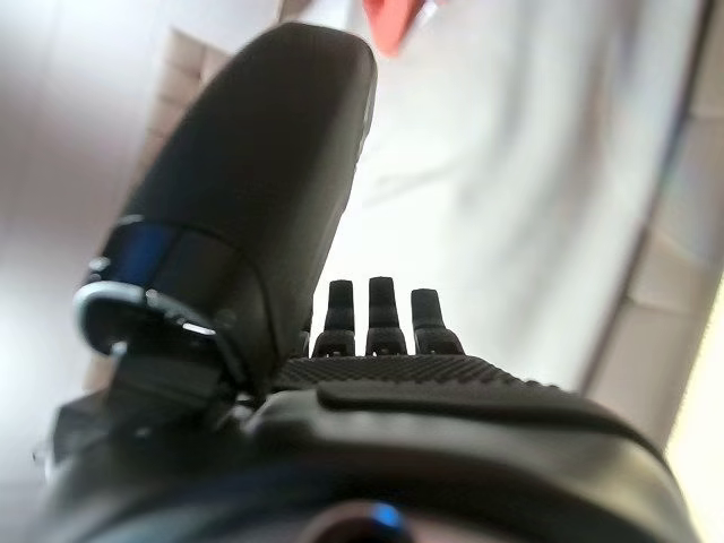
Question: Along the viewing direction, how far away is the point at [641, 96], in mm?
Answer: 380

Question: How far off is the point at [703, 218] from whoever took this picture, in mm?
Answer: 383

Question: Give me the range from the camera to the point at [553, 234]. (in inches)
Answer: 15.5

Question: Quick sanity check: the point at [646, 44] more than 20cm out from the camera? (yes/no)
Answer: Yes.

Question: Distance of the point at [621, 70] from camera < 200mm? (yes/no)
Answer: No.

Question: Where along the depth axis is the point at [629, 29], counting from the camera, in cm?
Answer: 37.8

